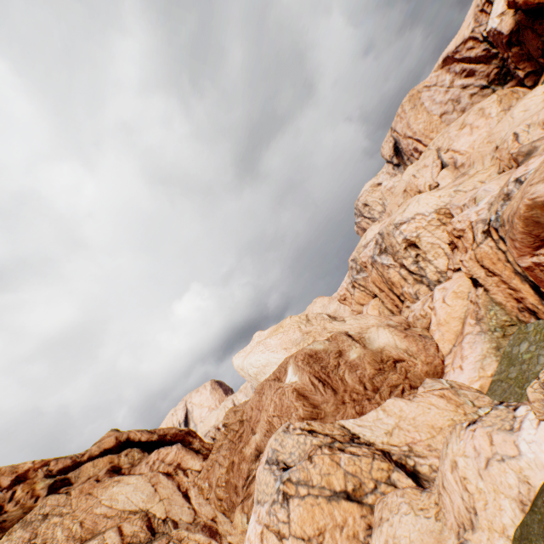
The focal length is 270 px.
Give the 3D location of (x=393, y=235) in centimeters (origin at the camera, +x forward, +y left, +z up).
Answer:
(4319, -1923, 587)

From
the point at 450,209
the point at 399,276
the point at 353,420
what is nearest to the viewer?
the point at 353,420

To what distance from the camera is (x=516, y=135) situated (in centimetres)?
2939

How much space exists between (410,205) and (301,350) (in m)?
30.7

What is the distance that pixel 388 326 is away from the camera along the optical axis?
30.0m

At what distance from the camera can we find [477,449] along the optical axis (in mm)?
10250

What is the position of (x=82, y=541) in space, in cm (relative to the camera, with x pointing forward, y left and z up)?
(1781, 1239, -1762)

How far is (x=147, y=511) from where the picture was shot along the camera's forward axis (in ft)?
66.7

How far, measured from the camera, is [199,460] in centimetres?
2733

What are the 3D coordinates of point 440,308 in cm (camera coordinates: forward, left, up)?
(2877, -1784, -391)

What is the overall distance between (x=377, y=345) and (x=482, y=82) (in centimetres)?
7483

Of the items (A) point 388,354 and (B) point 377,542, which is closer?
(B) point 377,542

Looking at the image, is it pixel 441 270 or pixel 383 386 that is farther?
pixel 441 270

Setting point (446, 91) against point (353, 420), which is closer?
point (353, 420)

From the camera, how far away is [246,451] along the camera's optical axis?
22062 mm

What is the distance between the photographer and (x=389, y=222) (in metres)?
44.4

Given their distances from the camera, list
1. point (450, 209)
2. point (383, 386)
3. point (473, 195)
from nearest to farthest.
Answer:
1. point (383, 386)
2. point (473, 195)
3. point (450, 209)

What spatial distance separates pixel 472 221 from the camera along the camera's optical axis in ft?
78.8

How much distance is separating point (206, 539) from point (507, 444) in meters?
20.0

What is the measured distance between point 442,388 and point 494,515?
14574 mm

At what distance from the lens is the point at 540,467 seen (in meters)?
8.70

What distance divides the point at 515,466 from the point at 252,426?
18758 mm

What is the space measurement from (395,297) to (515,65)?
4852 centimetres
